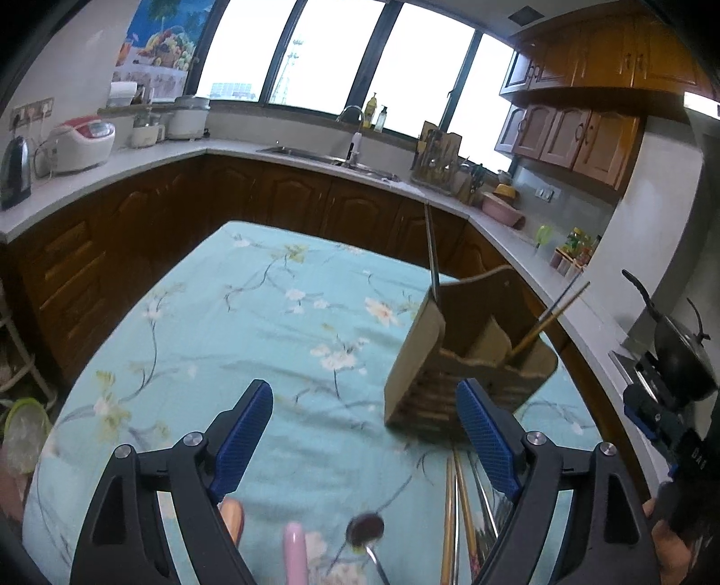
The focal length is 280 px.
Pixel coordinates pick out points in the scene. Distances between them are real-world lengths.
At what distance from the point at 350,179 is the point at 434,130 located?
84.4 cm

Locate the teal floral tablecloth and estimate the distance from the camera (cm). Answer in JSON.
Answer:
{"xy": [252, 324], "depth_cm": 36.8}

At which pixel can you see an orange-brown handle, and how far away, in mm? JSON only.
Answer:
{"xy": [232, 518], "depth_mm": 167}

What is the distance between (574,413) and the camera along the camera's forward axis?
0.39 metres

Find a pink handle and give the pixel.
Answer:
(295, 554)

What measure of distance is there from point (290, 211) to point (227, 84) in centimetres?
126.0

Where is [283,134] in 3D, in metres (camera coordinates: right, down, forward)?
(-0.531, -1.163, 1.600)

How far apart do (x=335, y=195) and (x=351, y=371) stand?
1185 millimetres

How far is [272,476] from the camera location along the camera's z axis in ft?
0.70

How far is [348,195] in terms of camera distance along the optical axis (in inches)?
52.95

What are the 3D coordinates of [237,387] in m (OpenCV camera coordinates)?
(-0.138, 0.088, 0.283)

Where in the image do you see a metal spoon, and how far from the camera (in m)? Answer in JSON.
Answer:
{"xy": [367, 529], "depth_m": 0.193}

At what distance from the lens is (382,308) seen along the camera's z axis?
496 mm

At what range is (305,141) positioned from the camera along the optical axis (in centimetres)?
163.6

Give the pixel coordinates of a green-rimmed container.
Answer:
(23, 432)

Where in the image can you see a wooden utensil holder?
(468, 360)

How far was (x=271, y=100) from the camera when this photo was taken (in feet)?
4.88

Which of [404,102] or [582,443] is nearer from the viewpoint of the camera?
[582,443]

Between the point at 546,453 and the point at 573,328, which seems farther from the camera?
the point at 573,328

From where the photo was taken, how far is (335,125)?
158.9cm

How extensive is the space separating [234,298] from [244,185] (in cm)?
115.5

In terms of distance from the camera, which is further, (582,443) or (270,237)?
(270,237)

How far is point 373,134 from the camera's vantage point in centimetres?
164.0
